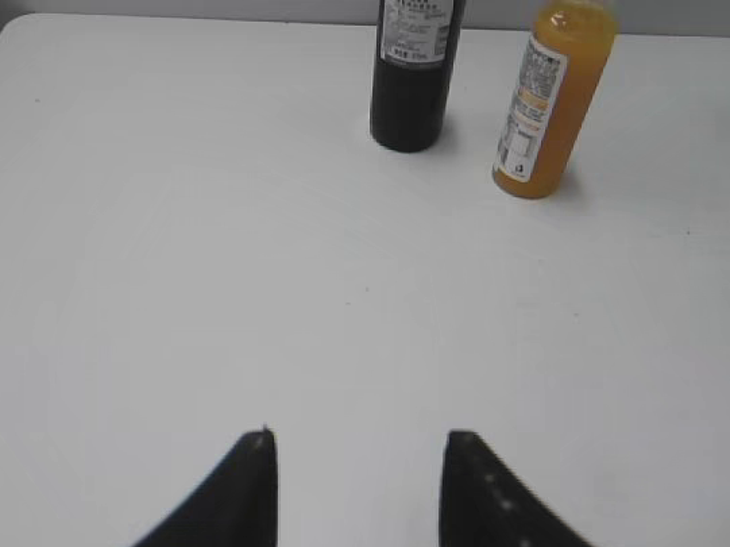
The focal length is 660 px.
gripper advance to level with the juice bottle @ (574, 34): 350 mm
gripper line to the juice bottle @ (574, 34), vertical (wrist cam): Up by 85 mm
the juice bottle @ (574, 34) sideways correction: Right by 137 mm
